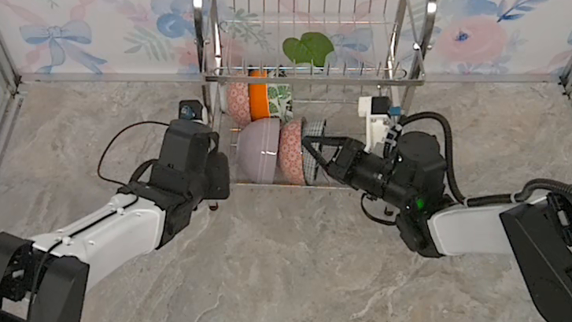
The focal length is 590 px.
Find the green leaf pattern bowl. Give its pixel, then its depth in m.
(282, 98), 1.117 m
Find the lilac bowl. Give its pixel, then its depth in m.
(259, 144), 0.942 m
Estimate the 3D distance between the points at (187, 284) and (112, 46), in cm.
53.7
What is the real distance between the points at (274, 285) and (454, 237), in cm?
32.3
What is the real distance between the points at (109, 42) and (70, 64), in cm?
11.0
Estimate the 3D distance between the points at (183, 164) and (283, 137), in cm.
25.8
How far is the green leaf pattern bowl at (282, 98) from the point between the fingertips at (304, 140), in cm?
19.5
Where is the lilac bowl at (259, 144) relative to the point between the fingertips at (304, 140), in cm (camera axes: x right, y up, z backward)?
-7.3, -0.6, -0.1
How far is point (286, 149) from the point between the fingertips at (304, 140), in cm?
3.3
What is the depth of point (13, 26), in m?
1.163
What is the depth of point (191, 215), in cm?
73.7
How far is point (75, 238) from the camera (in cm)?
54.9
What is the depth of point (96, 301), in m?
0.922
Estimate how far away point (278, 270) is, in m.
0.960
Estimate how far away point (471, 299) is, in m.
0.929
